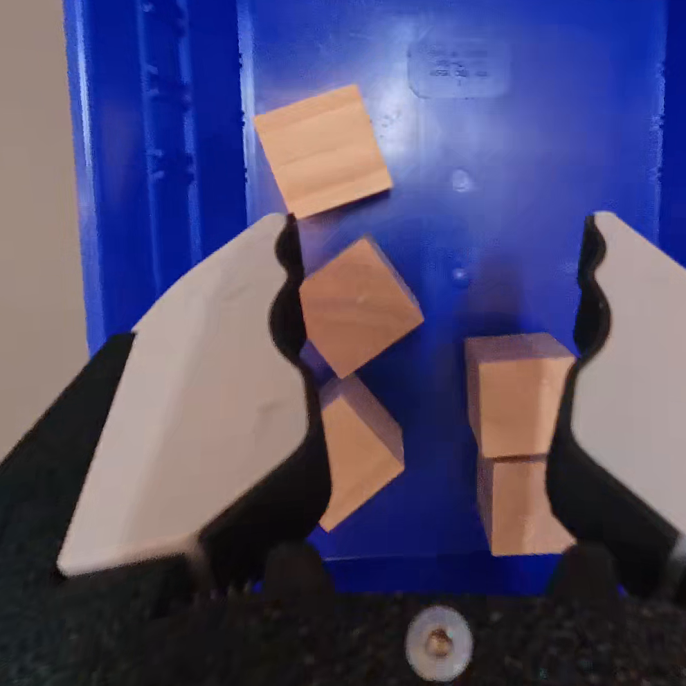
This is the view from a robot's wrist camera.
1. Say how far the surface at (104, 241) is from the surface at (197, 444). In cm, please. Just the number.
9.2
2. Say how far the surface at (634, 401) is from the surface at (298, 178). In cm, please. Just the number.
15.4
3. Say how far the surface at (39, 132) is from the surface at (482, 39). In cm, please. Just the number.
18.7
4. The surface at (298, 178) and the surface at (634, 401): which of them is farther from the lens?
surface at (298, 178)
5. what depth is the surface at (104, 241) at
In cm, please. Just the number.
15.1
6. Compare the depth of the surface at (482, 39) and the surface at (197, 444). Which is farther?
surface at (482, 39)
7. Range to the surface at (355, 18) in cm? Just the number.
21.7
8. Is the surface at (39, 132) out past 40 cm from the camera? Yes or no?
No.
